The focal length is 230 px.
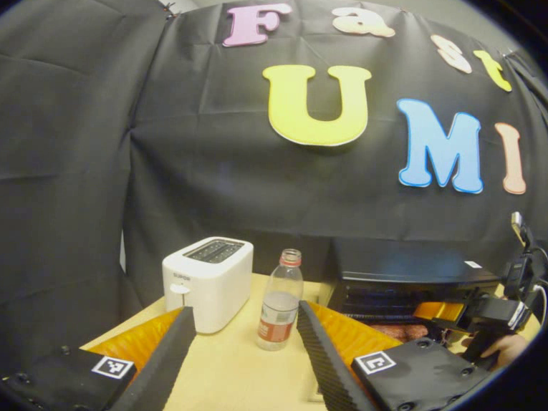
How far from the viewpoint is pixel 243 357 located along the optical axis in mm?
328

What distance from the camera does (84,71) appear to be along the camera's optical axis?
43.1 cm

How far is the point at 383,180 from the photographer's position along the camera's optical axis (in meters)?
0.628

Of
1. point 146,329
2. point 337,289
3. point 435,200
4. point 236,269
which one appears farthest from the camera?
point 435,200

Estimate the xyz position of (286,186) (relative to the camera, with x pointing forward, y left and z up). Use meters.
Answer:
(0.670, -0.039, 0.063)

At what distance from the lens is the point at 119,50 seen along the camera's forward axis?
0.522m

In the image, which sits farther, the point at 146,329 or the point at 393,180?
the point at 393,180

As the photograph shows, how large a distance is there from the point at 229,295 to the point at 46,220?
555 millimetres

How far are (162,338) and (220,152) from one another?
652 mm

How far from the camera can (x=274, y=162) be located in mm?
662

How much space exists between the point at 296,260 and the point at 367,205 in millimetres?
399

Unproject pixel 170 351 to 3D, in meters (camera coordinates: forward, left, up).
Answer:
(0.081, 0.047, -0.082)

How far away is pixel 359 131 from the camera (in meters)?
0.617

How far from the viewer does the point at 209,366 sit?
28.9 centimetres

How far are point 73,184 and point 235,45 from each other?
0.820 metres

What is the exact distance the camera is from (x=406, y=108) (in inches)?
23.06

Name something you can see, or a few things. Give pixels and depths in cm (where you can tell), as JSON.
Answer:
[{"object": "clear water bottle", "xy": [279, 301]}, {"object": "white toaster", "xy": [208, 281], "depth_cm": 35.0}, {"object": "wooden table", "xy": [238, 402]}, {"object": "food", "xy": [400, 332]}, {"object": "oven", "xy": [411, 281], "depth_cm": 29.7}]

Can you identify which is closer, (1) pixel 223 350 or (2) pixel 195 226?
(1) pixel 223 350
